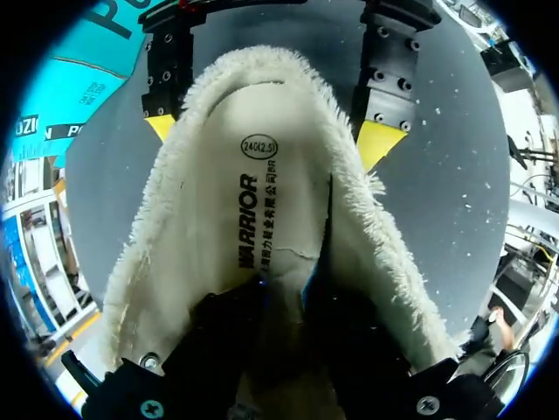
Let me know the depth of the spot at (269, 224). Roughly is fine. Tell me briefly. Around 9cm.
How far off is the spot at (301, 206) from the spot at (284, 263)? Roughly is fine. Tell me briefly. Close to 3cm.
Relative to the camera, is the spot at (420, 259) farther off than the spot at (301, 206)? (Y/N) Y
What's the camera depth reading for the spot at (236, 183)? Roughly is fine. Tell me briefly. 8cm or so.
